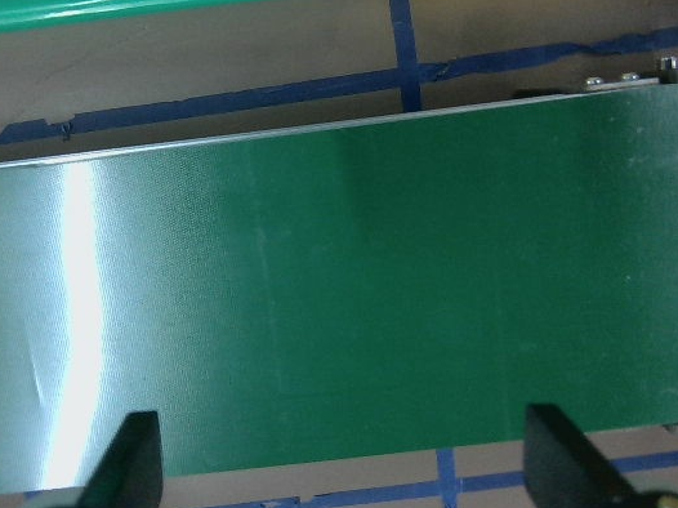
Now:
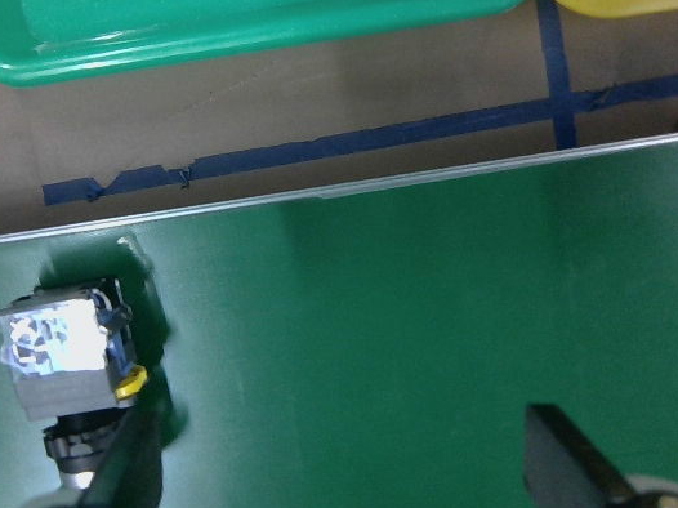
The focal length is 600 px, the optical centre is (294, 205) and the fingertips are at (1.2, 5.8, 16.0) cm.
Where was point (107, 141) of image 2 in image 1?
out of view
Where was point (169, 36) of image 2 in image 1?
[48, 1]
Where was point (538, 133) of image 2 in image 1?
[387, 100]
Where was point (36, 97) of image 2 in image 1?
out of view
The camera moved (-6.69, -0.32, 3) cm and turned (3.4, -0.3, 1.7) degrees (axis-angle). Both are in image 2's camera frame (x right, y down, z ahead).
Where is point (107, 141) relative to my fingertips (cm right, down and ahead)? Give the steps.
In image 1: out of view, so can't triangulate
Depth ≈ 28.4 cm
Right of the camera = (x − centre x) × depth ÷ focal length = (107 − 294) × 28.4 ÷ 600 = -8.9 cm
Down from the camera = (y − centre y) × depth ÷ focal length = (141 − 205) × 28.4 ÷ 600 = -3.0 cm
From the fingertips = (right, down, depth) − fingertips = (-8.9, -3.0, 28.4) − (1.2, 5.8, 16.0) = (-10.1, -8.8, 12.4) cm
Is that point where the fingertips would close? no
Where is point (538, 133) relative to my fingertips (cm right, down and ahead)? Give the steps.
In image 1: (387, 100)
Lens distortion: small
Corrected for the turn = (387, 100) rotated by (-3.4, 0.3, -1.7) degrees = (387, 134)
Shift in x = 387 − 538 = -151 px
Pixels from centre = 387 − 294 = 93 px
Depth = (focal length × move right − pixels from centre × move ahead) ÷ shift = (600 × (-6.69) − 93 × 3) ÷ (-151) = (-4014 − 279) ÷ (-151) = -4293 ÷ (-151) = 28.4 cm
Right of the camera = (x − centre x) × depth ÷ focal length = (538 − 294) × 28.4 ÷ 600 = 11.5 cm
Down from the camera = (y − centre y) × depth ÷ focal length = (133 − 205) × 28.4 ÷ 600 = -3.4 cm
From the fingertips = (right, down, depth) − fingertips = (11.5, -3.4, 28.4) − (1.2, 5.8, 16.0) = (10.3, -9.2, 12.4) cm
Is that point where the fingertips would close? no
